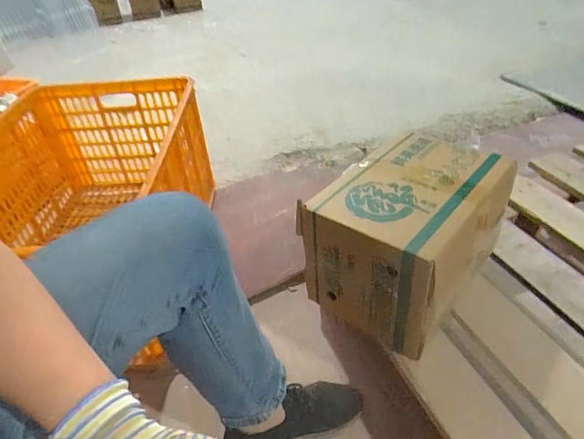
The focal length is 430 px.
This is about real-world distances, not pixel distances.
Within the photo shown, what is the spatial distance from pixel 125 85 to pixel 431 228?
0.809m

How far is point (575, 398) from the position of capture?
1.962 ft

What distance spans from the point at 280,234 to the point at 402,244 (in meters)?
0.575

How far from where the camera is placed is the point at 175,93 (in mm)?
1043

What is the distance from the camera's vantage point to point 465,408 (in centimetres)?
58.8

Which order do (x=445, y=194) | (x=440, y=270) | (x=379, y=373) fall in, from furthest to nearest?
1. (x=379, y=373)
2. (x=445, y=194)
3. (x=440, y=270)

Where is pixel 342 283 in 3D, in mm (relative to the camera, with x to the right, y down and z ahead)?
(78, 99, 668)

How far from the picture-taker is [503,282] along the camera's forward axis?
917 mm

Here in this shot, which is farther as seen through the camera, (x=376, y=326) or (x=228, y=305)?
(x=376, y=326)

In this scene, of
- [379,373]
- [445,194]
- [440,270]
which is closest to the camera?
[440,270]

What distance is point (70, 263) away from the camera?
0.394m

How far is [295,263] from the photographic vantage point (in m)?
1.022

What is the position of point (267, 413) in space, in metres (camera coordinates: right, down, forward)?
(-0.035, 0.273, 0.609)

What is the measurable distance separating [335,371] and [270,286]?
0.271 m

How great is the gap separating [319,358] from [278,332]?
11.1cm

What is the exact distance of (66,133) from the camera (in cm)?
111.7

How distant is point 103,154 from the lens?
1177 millimetres

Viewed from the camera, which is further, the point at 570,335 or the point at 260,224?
the point at 260,224

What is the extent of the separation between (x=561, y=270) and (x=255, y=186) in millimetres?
751

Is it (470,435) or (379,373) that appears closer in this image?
(470,435)

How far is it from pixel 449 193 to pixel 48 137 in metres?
0.990

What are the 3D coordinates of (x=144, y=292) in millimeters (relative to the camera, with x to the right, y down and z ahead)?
(-138, 67, 401)

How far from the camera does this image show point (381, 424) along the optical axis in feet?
2.366
